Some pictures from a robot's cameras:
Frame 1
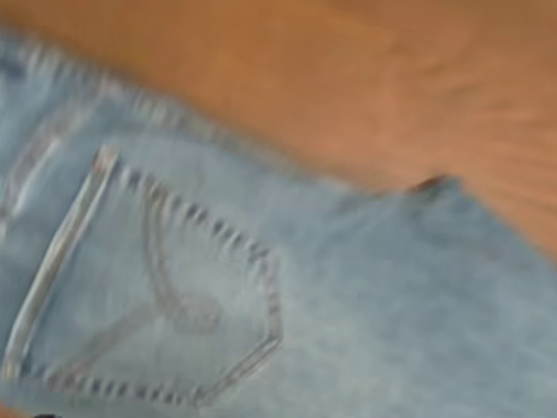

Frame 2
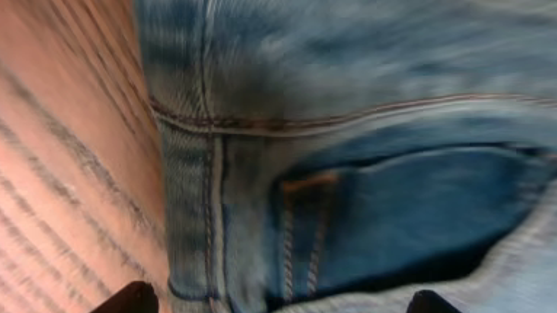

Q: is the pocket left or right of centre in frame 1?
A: Left
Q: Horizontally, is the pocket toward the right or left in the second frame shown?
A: Right
